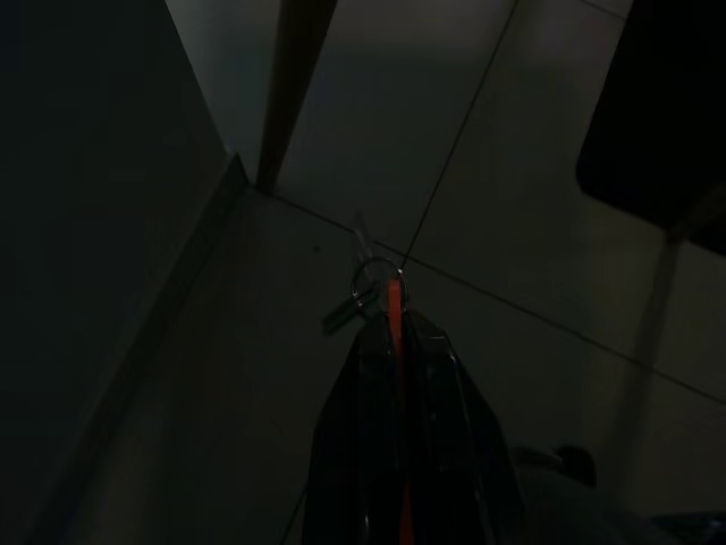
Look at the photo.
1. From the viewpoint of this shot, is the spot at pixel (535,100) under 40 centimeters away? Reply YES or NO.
NO
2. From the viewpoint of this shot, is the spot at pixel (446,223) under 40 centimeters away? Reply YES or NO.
NO
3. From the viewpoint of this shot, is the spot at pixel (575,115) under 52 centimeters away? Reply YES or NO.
NO
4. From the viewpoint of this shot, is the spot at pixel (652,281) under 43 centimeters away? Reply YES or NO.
NO
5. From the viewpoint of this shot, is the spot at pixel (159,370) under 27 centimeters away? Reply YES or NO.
NO
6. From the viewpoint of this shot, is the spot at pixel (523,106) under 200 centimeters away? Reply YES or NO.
YES
